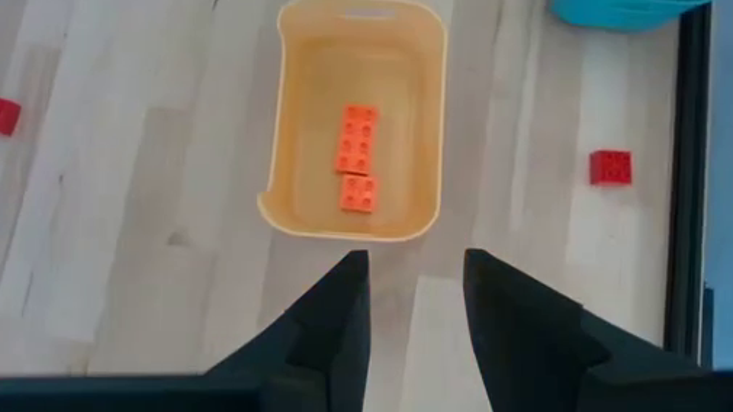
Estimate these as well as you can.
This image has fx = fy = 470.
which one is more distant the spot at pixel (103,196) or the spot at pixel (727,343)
the spot at pixel (727,343)
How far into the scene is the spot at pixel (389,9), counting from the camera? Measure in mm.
409 mm or so.
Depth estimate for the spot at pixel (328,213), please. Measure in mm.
I'd estimate 452 mm.
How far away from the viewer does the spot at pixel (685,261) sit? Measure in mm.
Roughly 450 mm from the viewpoint.
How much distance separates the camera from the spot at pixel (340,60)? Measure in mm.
The depth is 472 mm.
